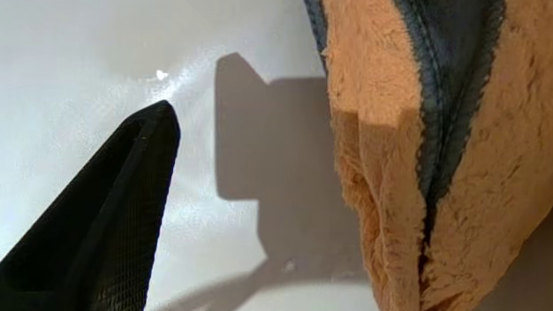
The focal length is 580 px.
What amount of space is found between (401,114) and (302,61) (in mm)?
69

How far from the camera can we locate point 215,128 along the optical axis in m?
0.187

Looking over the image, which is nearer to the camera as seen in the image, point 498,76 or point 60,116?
point 498,76

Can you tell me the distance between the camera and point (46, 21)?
187 millimetres

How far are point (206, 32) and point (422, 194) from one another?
95mm

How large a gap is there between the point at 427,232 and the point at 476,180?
1.7 cm

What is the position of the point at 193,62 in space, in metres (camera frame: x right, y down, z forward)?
(-0.025, -0.029, 0.185)

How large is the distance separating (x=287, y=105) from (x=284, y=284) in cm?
6.0

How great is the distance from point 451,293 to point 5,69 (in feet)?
0.495

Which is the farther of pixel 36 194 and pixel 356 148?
pixel 36 194

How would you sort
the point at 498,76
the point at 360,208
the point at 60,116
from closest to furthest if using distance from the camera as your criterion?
the point at 498,76 → the point at 360,208 → the point at 60,116

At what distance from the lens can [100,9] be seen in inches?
7.29

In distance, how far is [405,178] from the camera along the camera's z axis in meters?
0.118

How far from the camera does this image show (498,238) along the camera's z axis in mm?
127

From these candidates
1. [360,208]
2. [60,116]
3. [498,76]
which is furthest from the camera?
[60,116]

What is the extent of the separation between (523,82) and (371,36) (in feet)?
0.105

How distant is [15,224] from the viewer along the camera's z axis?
198mm

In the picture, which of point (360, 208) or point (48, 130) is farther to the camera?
point (48, 130)

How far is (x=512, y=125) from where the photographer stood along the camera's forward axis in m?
0.113

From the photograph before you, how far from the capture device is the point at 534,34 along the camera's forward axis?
0.348 feet

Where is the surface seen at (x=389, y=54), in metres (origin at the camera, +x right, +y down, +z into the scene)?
(0.023, -0.020, 0.114)

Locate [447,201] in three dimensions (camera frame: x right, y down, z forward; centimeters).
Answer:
(3.7, 1.0, 12.0)

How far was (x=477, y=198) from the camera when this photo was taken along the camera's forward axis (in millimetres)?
120
